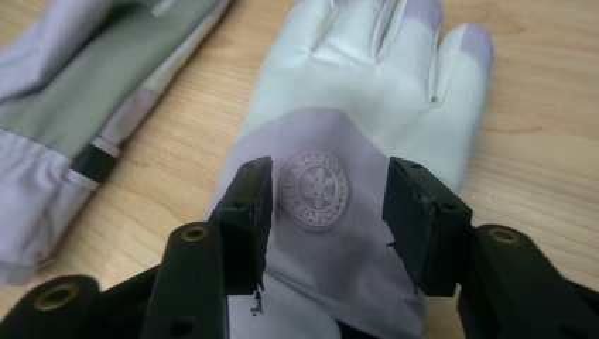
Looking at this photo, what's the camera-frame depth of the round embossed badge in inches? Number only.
3.8
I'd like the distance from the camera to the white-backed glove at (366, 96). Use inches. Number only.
4.4
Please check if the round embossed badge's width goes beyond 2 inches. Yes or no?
No
